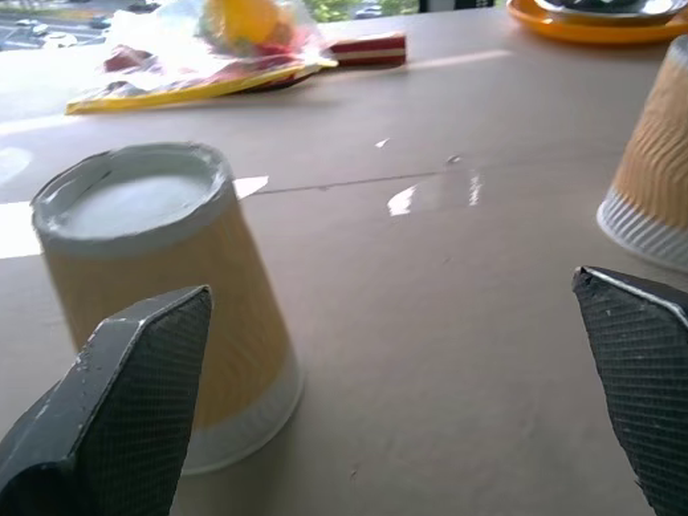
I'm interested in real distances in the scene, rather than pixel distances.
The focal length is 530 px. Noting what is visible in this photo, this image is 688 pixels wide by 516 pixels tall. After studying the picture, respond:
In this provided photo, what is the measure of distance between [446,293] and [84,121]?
35.4cm

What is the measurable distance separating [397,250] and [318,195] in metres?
0.07

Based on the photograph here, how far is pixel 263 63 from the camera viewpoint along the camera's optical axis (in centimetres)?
45.9

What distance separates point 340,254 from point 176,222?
0.422 ft

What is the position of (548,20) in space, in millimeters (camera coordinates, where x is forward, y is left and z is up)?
(538, -211, 246)

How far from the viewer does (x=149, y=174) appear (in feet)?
0.54

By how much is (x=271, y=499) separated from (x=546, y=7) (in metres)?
0.57

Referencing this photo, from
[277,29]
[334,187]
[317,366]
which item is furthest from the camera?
[277,29]

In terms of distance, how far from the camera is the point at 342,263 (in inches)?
10.19

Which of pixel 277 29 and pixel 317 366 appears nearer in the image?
pixel 317 366

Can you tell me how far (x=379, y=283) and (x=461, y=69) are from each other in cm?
32.1

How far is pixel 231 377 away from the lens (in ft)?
0.55

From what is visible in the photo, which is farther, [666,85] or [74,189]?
[666,85]

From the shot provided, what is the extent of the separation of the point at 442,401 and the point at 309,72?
35.1 centimetres

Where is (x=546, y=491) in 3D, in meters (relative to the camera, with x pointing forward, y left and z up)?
(0.157, -0.062, -0.072)

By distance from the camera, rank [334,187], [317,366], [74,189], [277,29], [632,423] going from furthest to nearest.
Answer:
[277,29], [334,187], [317,366], [74,189], [632,423]

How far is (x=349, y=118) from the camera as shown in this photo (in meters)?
0.41

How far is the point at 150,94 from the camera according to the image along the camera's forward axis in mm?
454

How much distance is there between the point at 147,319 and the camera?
0.08 m

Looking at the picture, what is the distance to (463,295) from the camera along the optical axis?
0.23m

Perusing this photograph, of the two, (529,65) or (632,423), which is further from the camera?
(529,65)

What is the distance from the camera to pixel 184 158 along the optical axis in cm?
16.7

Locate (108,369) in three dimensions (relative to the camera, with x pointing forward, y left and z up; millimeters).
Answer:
(67, 30, -14)
